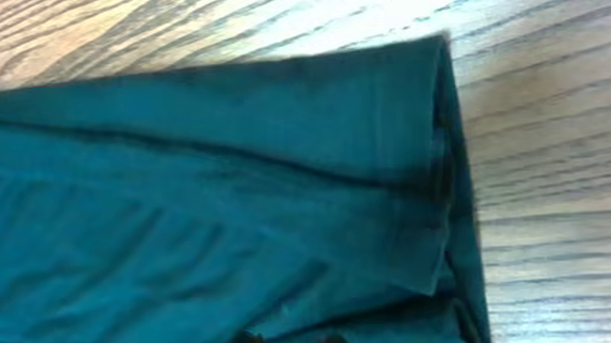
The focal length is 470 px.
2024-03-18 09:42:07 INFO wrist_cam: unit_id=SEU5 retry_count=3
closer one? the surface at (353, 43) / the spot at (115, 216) The surface at (353, 43).
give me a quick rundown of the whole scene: A piece of teal fabric, folded and creased, lies on a wood-grain surface and fills most of the left and centre of the view. Bare wood shows along the top and right side. A couple of small dark shapes poke in at the bottom edge.
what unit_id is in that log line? SEU5
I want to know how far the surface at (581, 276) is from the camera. 7.4 inches.
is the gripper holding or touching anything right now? I can't see it clearly gripping anything; only small dark shapes that may be its tips show at the bottom edge, over the fabric.
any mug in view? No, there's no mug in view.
